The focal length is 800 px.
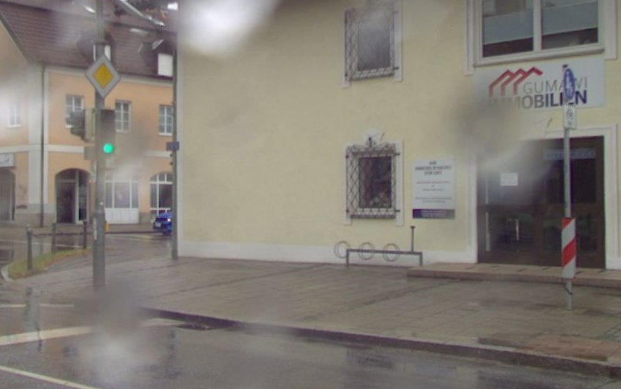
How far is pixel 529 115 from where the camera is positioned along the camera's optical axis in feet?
47.9

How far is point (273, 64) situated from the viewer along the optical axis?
17696 mm

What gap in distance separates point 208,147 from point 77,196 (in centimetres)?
2426

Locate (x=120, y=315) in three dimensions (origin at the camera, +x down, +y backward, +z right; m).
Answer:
(1.70, -11.33, -2.73)

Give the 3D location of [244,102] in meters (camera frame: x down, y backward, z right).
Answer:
(-2.03, -18.14, -1.51)

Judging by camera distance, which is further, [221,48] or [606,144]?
[221,48]

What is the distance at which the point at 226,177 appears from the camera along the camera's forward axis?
724 inches

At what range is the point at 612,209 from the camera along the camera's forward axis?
13.8 m

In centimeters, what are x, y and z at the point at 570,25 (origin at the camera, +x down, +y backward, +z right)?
(-279, -1438, 433)

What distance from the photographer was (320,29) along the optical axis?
16982 millimetres

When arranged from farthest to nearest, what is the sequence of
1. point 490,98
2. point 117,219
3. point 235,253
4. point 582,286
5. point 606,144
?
point 117,219 > point 235,253 > point 490,98 > point 606,144 > point 582,286

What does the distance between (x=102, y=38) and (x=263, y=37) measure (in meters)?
25.6

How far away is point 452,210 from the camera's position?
50.3 ft

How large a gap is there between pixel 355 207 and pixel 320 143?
1.52 meters

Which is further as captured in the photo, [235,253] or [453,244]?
[235,253]

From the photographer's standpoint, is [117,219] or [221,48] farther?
[117,219]

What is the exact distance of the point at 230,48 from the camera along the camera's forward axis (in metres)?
18.4

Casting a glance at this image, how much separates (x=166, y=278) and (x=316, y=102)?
190 inches

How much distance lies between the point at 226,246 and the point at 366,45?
534 cm

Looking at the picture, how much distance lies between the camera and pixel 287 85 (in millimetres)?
17453

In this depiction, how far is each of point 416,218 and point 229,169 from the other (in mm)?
4686

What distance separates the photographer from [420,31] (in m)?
15.7

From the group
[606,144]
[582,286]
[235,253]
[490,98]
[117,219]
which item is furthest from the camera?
[117,219]
